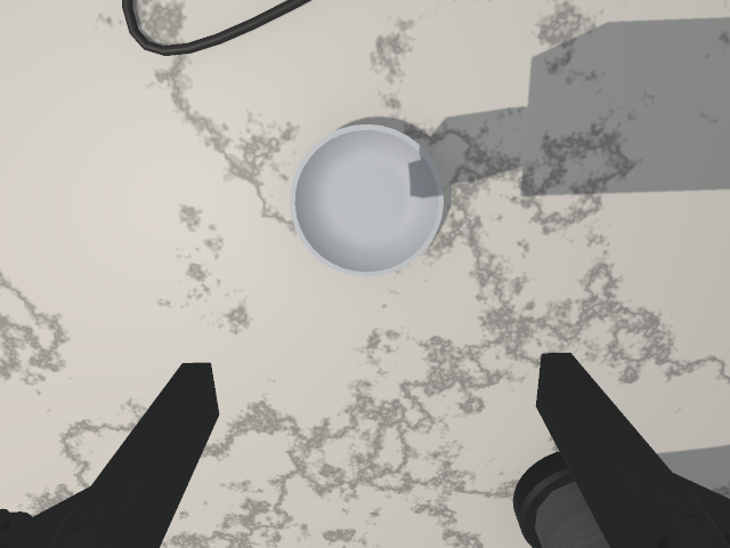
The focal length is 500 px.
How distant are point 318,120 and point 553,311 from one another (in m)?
0.190

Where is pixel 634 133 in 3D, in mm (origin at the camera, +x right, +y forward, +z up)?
(154, 285, 81)

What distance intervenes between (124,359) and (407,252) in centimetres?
20.3

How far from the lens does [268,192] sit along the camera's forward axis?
297 mm

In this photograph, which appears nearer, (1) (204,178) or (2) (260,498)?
(1) (204,178)

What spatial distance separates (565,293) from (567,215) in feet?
0.170

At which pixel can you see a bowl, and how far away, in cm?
(366, 200), 29.4 cm

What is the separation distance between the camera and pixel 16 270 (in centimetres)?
31.3

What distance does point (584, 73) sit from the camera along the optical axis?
27.4 centimetres

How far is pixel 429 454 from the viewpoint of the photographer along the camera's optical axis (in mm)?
362

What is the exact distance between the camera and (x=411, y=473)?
1.205 ft

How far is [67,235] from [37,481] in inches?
7.81

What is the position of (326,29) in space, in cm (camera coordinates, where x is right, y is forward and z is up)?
(-2.0, 26.7, 13.1)

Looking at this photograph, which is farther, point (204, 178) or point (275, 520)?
point (275, 520)

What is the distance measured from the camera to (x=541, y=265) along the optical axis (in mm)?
312

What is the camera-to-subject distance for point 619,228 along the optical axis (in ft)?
0.998

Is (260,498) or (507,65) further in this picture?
(260,498)

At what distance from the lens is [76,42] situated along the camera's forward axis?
0.269 m
